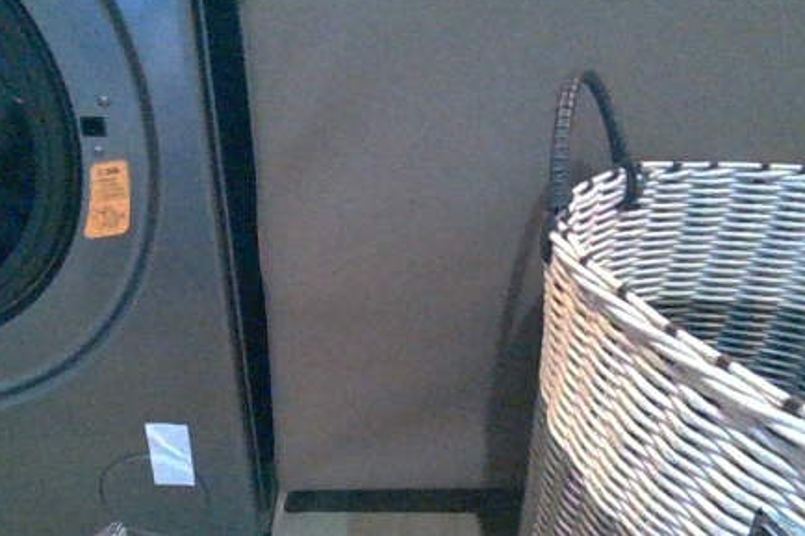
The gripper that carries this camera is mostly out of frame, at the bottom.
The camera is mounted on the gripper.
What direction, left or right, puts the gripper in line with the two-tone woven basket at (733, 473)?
right
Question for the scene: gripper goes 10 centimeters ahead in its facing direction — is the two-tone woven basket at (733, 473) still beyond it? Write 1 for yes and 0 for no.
1
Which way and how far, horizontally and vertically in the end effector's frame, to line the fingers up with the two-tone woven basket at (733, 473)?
right by 16.5 centimeters / down by 14.5 centimeters
